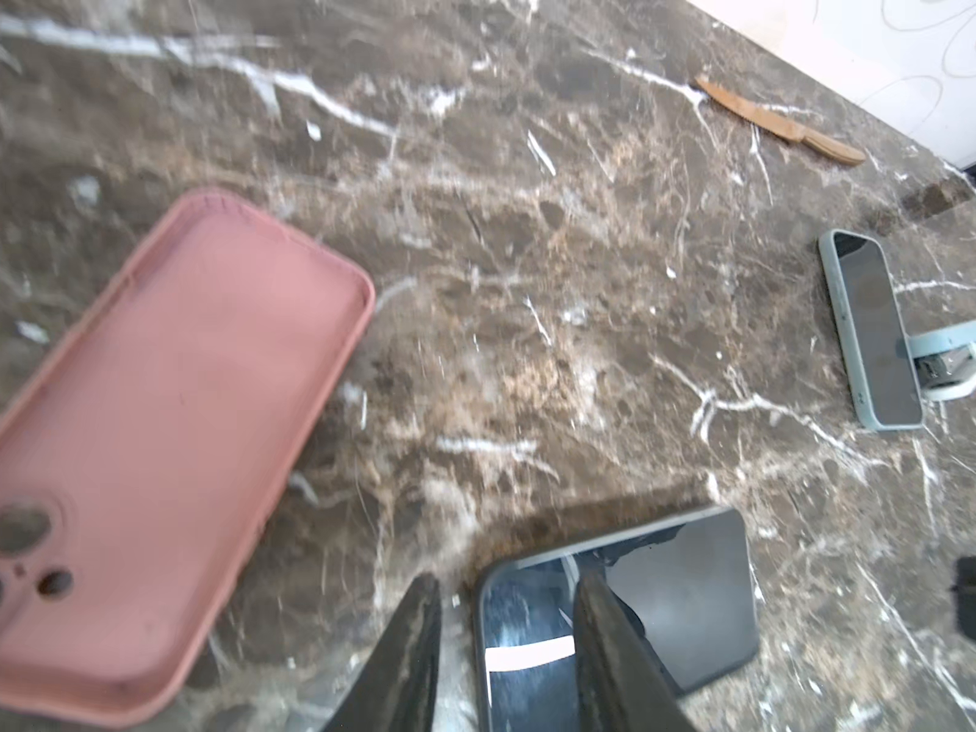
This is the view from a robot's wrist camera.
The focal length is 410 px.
What is the lateral distance, with direction, from the gripper tips to the pink silicone phone case at (133, 444)?
Maybe 12.0 centimetres to the left.
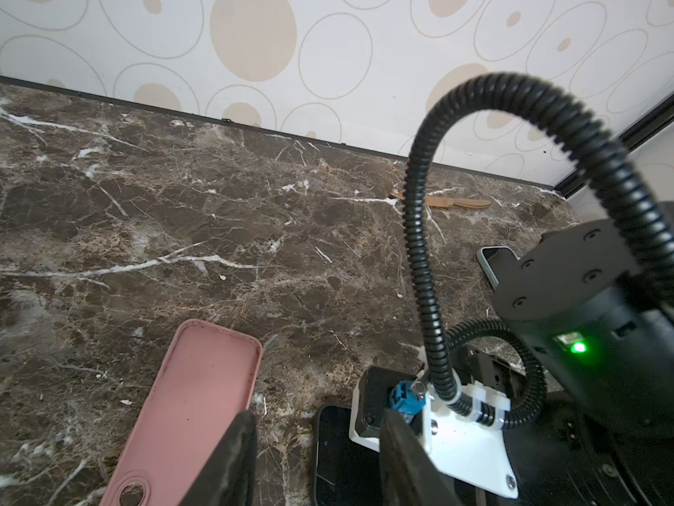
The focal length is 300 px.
What is the lateral distance, with direction, from the gripper tips to the black phone at (345, 459)?
Maybe 2.5 centimetres to the right.
